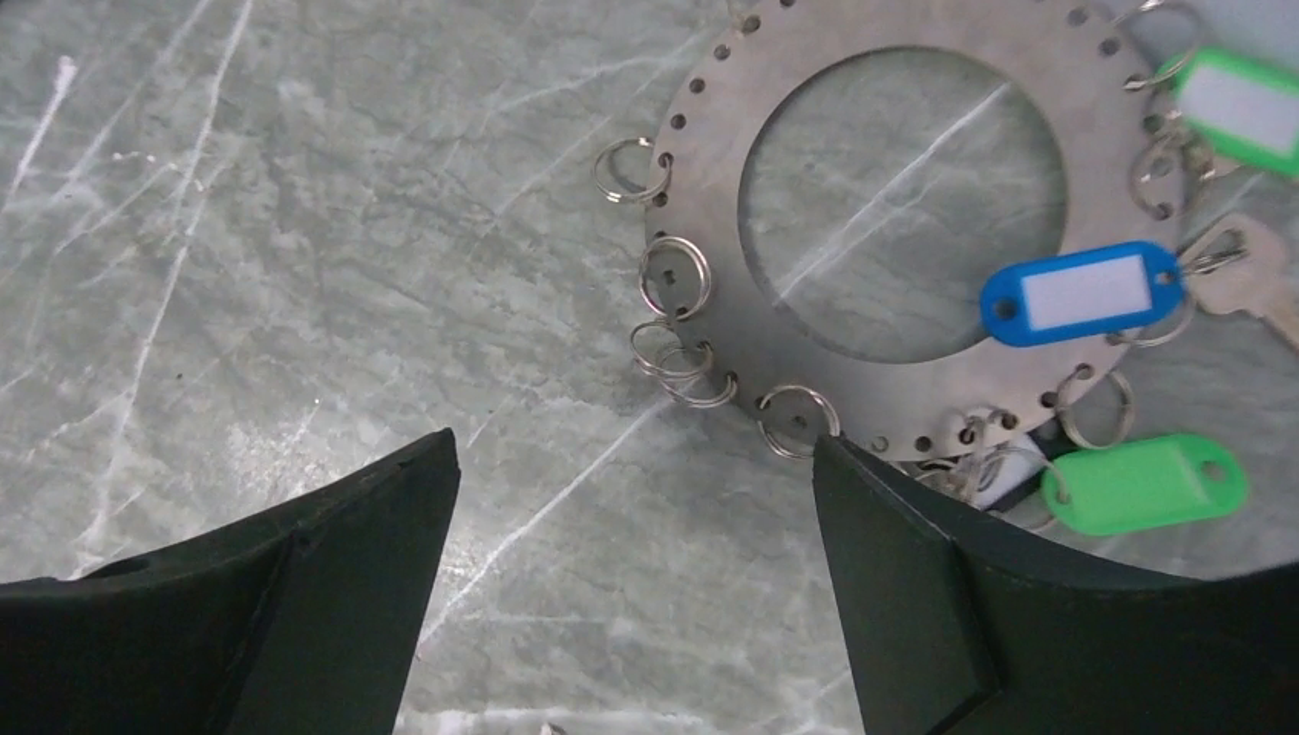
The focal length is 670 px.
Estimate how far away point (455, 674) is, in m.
0.208
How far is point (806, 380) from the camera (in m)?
0.189
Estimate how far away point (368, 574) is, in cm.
10.2
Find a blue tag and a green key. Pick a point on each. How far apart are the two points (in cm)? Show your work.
Blue tag: at (1106, 290), depth ≈ 16.7 cm
Green key: at (1166, 481), depth ≈ 16.8 cm
Offset across the image ≈ 5.2 cm
Depth offset = 16.8 − 16.7 = 0.1 cm
Straight-line distance = √(offset across the image² + depth offset²) = √(5.2² + 0.1²) = 5.2 cm
